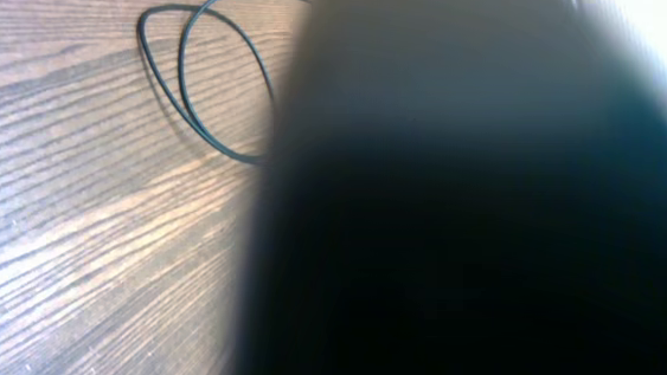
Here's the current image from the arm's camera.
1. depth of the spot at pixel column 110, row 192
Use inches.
~12.1 inches
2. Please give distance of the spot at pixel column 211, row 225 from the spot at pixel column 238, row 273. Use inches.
~2.3 inches
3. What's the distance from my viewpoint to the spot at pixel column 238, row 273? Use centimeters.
~40.4 centimeters
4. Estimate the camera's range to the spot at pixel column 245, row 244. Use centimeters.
~42.3 centimeters
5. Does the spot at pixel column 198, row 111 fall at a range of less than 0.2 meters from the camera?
No
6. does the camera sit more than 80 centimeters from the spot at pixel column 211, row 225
No
